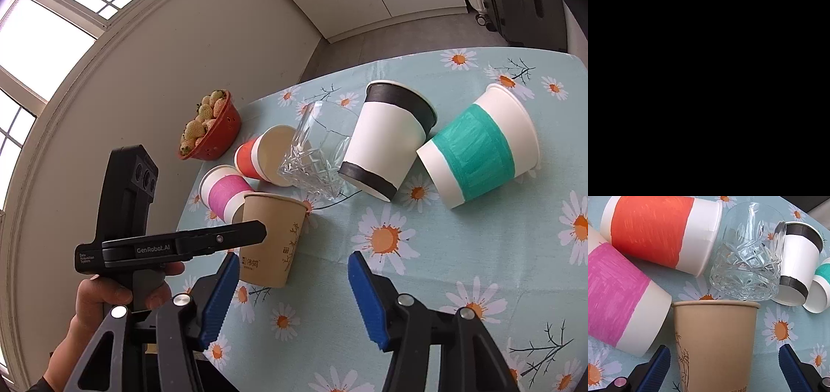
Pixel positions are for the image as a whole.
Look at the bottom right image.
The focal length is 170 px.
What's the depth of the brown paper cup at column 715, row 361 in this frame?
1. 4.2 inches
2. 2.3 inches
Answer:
1.
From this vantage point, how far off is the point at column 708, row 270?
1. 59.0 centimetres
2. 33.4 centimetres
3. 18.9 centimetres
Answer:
3.
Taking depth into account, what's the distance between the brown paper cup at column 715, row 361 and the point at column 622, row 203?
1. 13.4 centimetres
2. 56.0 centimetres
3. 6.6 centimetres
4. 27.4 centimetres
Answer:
1.
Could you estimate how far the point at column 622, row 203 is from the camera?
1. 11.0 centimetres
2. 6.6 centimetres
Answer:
1.
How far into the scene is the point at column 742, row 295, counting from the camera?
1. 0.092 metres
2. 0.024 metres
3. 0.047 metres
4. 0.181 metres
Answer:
4.
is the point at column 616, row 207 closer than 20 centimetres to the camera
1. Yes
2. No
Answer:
1.
